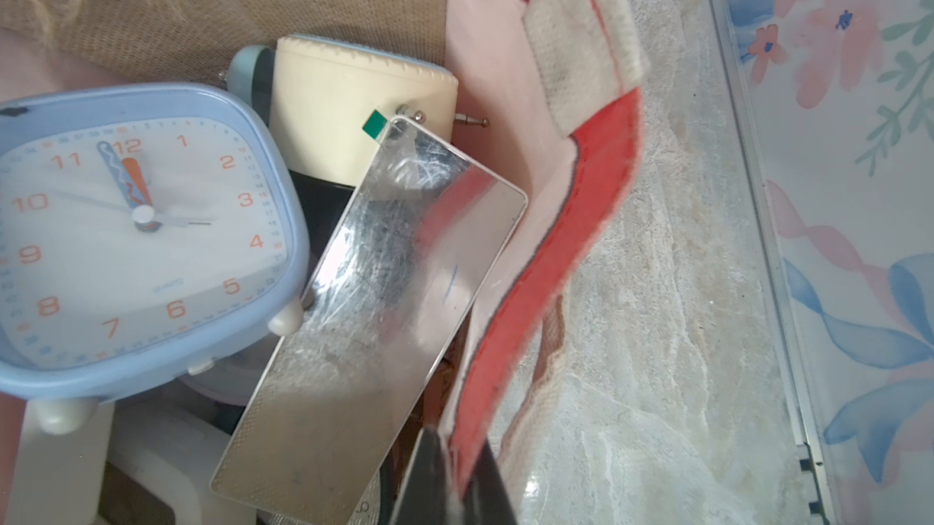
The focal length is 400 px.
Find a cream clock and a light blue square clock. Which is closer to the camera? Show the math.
Cream clock: at (350, 96), depth ≈ 16.2 cm
Light blue square clock: at (103, 238), depth ≈ 12.5 cm
Depths: 12.5 < 16.2
Closer: light blue square clock
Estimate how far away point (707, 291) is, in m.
0.333
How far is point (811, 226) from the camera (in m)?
0.346
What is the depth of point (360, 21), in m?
0.165
